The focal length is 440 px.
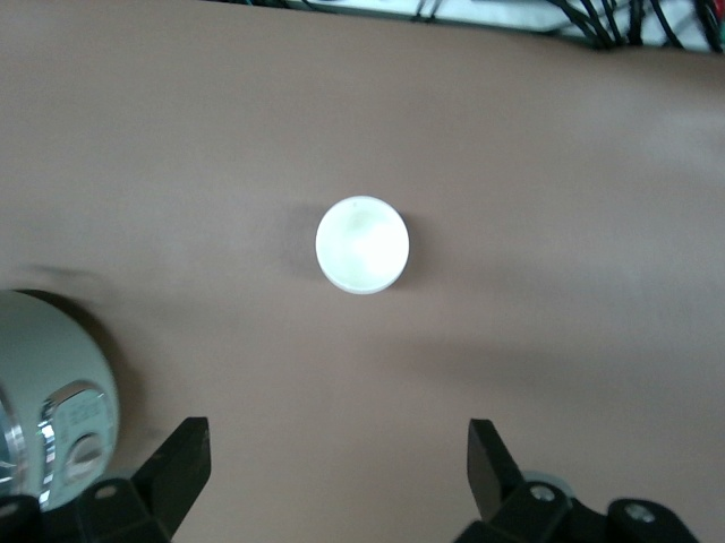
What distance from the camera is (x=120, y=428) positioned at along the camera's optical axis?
462mm

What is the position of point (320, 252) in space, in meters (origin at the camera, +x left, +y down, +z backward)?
(0.038, -0.020, -0.365)

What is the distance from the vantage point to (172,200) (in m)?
0.45

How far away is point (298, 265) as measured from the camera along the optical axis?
446 millimetres

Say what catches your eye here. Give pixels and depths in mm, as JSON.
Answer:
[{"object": "grey-green pot", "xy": [44, 385], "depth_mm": 359}]

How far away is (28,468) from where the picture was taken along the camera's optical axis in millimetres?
334

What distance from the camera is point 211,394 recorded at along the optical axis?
0.46 meters

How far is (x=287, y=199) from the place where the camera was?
1.455ft

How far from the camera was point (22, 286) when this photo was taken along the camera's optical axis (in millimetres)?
459

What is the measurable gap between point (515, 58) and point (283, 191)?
0.26 metres

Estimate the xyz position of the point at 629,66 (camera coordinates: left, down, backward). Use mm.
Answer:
(-256, -205, -423)

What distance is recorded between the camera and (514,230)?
0.43m

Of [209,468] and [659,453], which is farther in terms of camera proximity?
[659,453]

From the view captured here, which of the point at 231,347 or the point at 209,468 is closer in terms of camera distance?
the point at 209,468

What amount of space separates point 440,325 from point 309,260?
0.481ft

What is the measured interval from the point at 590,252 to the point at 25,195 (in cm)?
58.2

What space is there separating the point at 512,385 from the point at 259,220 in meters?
0.30
